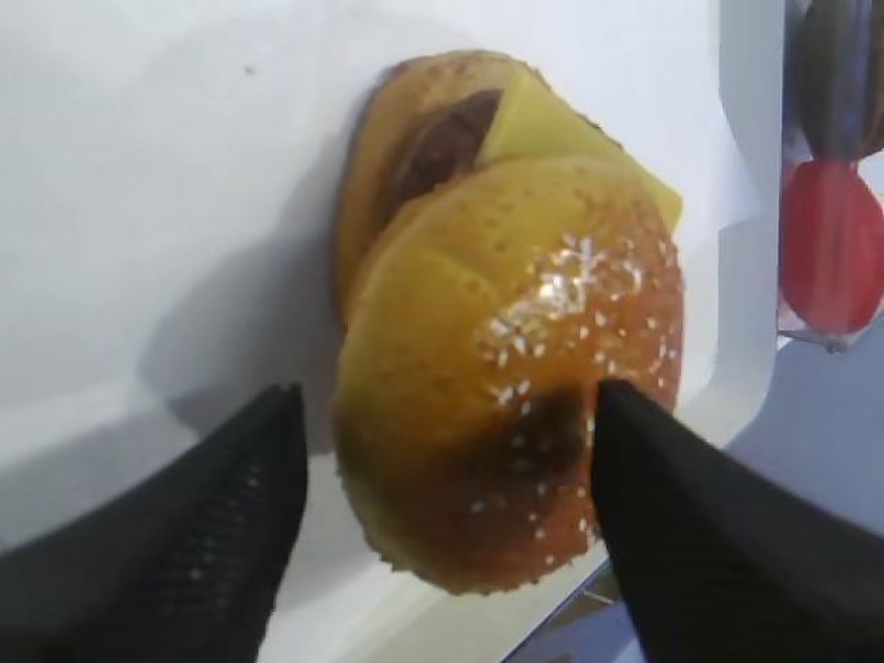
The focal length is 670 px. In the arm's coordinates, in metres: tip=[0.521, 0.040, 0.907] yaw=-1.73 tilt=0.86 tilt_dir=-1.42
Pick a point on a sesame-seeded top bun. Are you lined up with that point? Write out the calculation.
Sesame-seeded top bun: at (526, 286)
Where the gripper would land, going straight down: (449, 456)
Error right in the picture: about 0.006 m
Error up in the picture: about 0.031 m
Picture right, in the arm's axes = (cos(yaw), sin(yaw)) = (cos(-1.73), sin(-1.73)) = (-0.159, -0.987)
Picture up, in the arm's axes = (-sin(yaw), cos(yaw)) = (0.987, -0.159)
Move = error right * picture right + error up * picture up = 0.006 * (-0.159, -0.987) + 0.031 * (0.987, -0.159) = (0.030, -0.011) m
New position = tip + move = (0.521, 0.040) + (0.030, -0.011) = (0.551, 0.029) m
Length of the move = sqrt(0.030^2 + (-0.011)^2) = 0.032 m
Lined up (within 0.02 m)? 0.032 >= 0.02, so no
